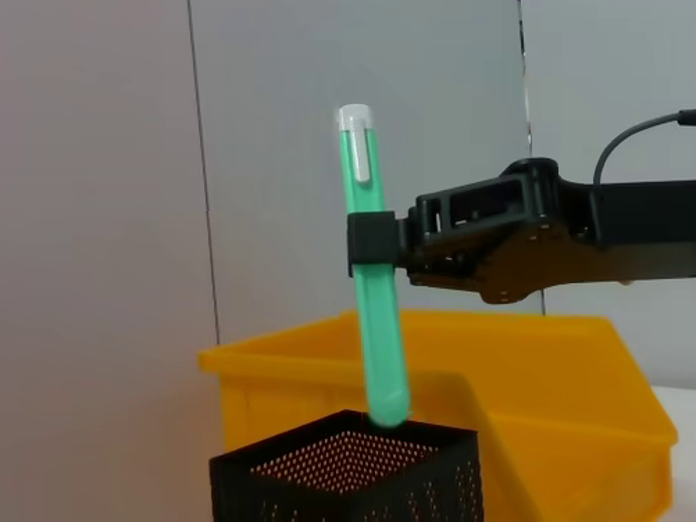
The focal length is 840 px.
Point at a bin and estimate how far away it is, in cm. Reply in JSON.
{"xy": [577, 438], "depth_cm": 46.9}
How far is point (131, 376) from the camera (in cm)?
49.4
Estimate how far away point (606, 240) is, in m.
0.29
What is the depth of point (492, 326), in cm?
50.4
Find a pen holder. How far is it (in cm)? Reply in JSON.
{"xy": [342, 467], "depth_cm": 34.7}
